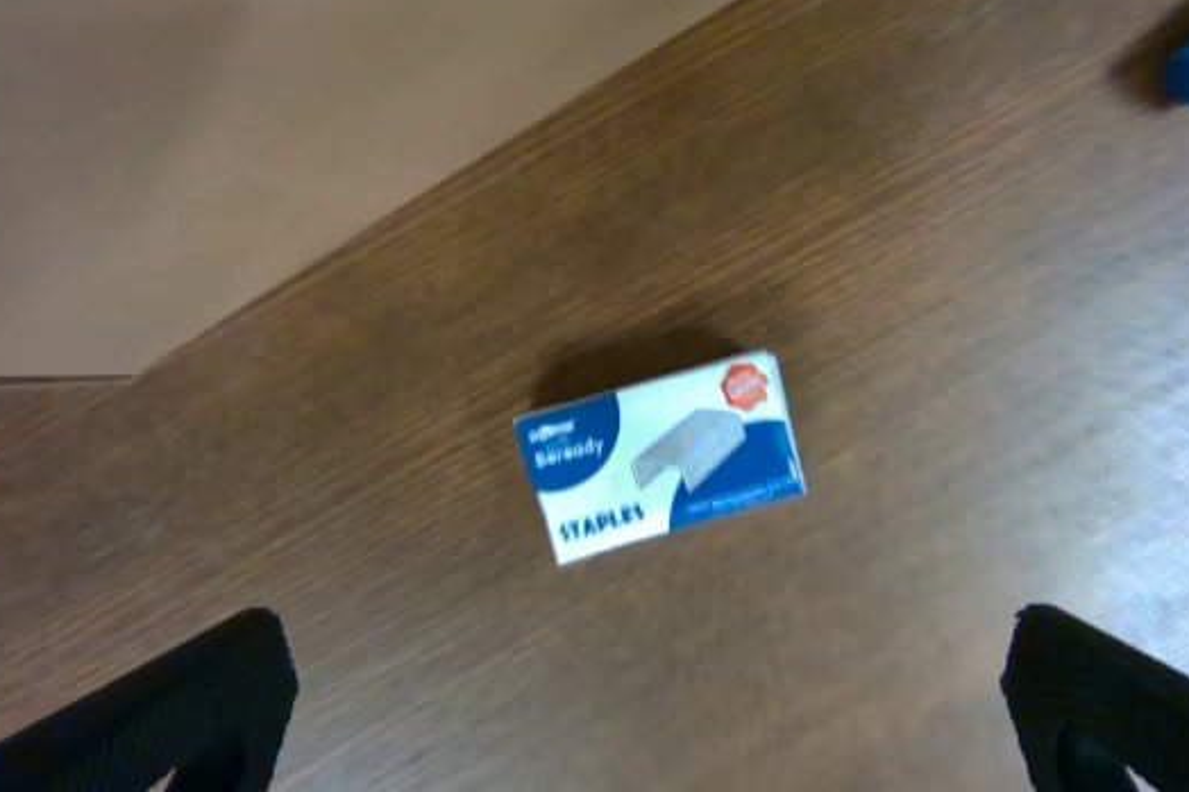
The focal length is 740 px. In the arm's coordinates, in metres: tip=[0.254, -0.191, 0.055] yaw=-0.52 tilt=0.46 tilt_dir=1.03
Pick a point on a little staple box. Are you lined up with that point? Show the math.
Little staple box: at (663, 457)
Where the gripper would land: (650, 540)
Gap right in the picture ≈ 0.002 m
Gap up in the picture ≈ 0.020 m
Picture right, in the arm's axes = (cos(yaw), sin(yaw)) = (cos(-0.52), sin(-0.52)) = (0.868, -0.497)
Picture up, in the arm's axes = (-sin(yaw), cos(yaw)) = (0.497, 0.868)
Move = gap right × picture right + gap up × picture up = 0.002 × (0.868, -0.497) + 0.020 × (0.497, 0.868) = (0.012, 0.016) m
New position = tip + move = (0.254, -0.191) + (0.012, 0.016) = (0.266, -0.175) m
Distance to move = √(0.012² + 0.016²) = 0.02000 m
Lined up (within 0.02 m)? 0.02000 ≥ 0.02, so no
